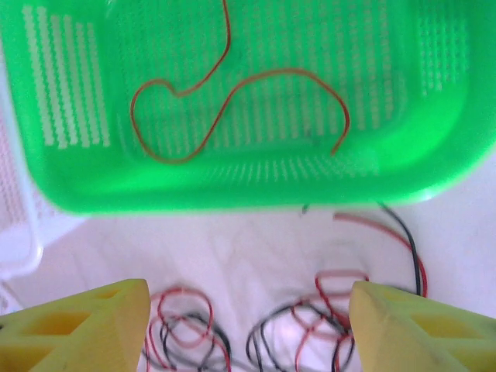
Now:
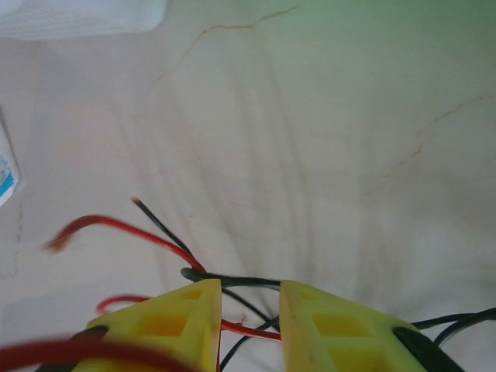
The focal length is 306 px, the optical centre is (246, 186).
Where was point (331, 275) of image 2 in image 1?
[225, 316]
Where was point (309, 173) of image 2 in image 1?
[198, 272]
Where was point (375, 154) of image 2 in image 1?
[220, 257]
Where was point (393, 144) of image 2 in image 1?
[225, 252]
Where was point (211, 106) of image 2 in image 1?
[140, 250]
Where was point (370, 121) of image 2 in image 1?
[212, 243]
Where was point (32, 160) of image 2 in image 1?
[39, 305]
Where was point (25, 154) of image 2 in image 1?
[32, 302]
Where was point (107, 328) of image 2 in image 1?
on the gripper
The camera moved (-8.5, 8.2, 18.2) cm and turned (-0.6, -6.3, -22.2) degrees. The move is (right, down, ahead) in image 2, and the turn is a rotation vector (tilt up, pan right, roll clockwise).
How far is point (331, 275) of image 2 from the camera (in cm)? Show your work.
In image 1: (225, 316)
Lens distortion: small
Without the rotation = (225, 316) rotated by (0.6, 6.3, 22.2) degrees = (212, 300)
Parallax in x = 212 - 331 = -119 px
Pixels from centre = 212 - 246 = -34 px
Depth = (focal length * move right - pixels from centre * move ahead) / parallax = (306 * (-8.5) - (-34) * 18.2) / (-119) = (-2601 - (-618.8)) / (-119) = -1982.2 / (-119) = 16.7 cm
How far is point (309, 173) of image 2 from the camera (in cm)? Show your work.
In image 1: (198, 272)
Lens distortion: small
Without the rotation = (198, 272) rotated by (0.6, 6.3, 22.2) degrees = (204, 250)
Parallax in x = 204 - 309 = -105 px
Pixels from centre = 204 - 246 = -42 px
Depth = (focal length * move right - pixels from centre * move ahead) / parallax = (306 * (-8.5) - (-42) * 18.2) / (-105) = (-2601 - (-764.4)) / (-105) = -1836.6 / (-105) = 17.5 cm
